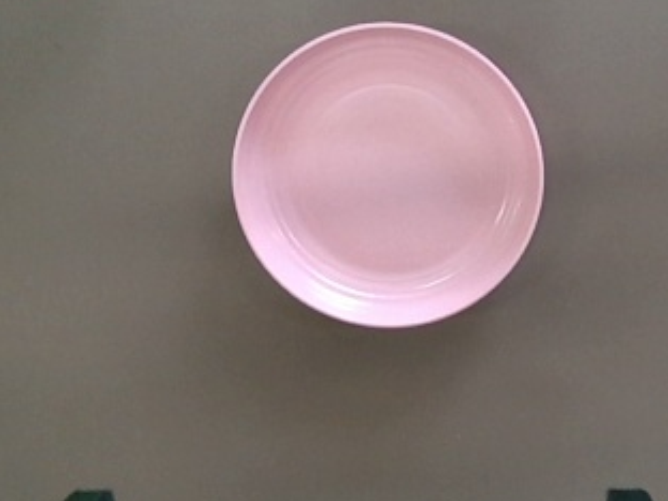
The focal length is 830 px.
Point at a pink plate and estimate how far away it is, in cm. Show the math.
Position in the image: (388, 155)
Opposite edges: (234, 175), (542, 175)
Span in the image = 542 - 234 = 308 px
Actual span: about 19.7 cm
Distance = focal length * actual span / span in the image = 830 * 19.7 / 308 = 53.1 cm
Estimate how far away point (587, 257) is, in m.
0.563
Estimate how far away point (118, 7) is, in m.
0.532
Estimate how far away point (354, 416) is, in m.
0.592
